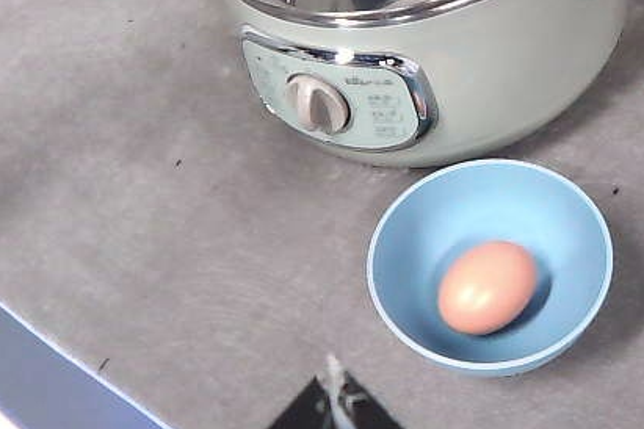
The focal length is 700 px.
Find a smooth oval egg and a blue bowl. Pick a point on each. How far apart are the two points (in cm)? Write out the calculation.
Smooth oval egg: pixel (488, 285), depth ≈ 36.3 cm
Blue bowl: pixel (467, 204), depth ≈ 39.5 cm
Gap across the image ≈ 4.5 cm
Depth gap = 39.5 - 36.3 = 3.2 cm
Total distance = √(gap across the image² + depth gap²) = √(4.5² + 3.2²) = 5.5 cm
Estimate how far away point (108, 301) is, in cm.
47.1
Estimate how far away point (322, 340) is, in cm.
41.6
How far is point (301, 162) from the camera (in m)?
0.489
